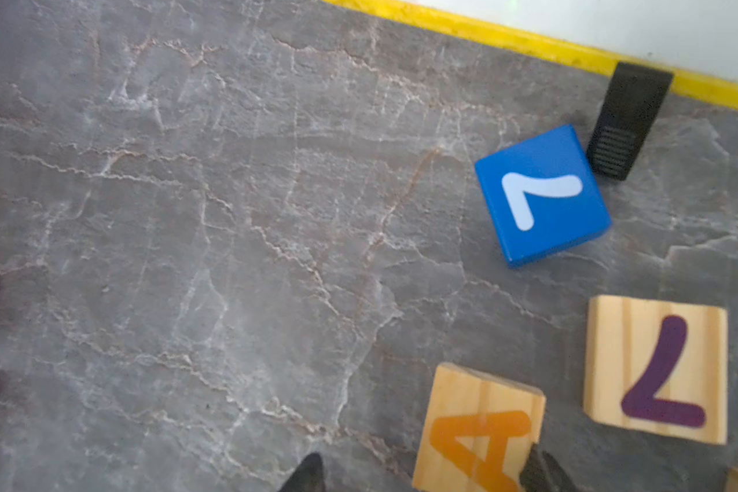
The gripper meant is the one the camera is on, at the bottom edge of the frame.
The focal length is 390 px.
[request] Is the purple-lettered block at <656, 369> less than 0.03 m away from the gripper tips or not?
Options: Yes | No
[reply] No
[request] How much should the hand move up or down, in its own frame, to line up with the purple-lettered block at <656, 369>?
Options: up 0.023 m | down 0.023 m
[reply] up 0.023 m
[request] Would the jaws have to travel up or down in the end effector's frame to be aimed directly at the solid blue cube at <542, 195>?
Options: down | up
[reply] up
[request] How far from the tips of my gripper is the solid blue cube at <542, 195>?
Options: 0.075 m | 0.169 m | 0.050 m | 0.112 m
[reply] 0.075 m
